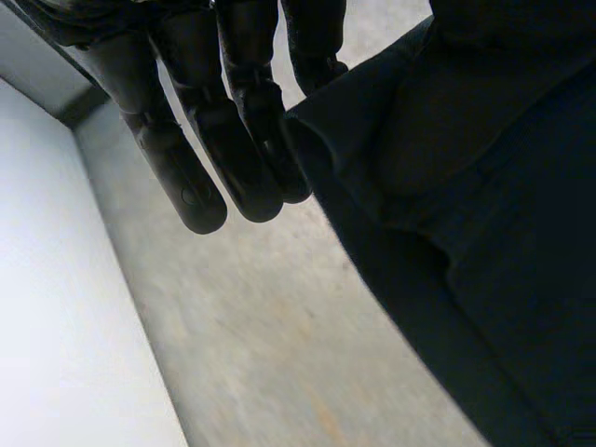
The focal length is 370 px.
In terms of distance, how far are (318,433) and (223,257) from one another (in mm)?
361

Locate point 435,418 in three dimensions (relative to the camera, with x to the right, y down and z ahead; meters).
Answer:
(0.186, 0.261, 0.493)

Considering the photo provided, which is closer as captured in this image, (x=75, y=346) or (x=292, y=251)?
(x=75, y=346)

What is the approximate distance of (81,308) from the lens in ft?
1.94

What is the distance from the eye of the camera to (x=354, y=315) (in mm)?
592

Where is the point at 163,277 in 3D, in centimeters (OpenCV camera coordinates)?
(-28.4, 10.6, 76.5)

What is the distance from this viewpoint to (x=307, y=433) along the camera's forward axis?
54.3 centimetres

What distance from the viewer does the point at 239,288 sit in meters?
0.69

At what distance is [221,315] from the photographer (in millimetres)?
680

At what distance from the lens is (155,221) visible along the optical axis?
0.84 m

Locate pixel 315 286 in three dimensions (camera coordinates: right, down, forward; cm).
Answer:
(2.8, 10.4, 63.6)

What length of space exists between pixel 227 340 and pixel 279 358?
108 millimetres

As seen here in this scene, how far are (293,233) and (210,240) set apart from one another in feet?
0.61

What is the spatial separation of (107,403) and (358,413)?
0.36 metres

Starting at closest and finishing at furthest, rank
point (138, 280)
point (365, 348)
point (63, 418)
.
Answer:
point (63, 418)
point (365, 348)
point (138, 280)

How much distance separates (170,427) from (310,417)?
237 millimetres

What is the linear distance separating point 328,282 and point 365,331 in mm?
103

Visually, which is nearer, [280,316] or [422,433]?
[422,433]

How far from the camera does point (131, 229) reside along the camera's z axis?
0.85m

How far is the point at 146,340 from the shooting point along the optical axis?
70.0cm

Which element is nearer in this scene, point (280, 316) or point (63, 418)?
point (63, 418)

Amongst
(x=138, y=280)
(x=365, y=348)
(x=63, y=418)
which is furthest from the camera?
(x=138, y=280)

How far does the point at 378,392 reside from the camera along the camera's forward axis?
0.53 meters
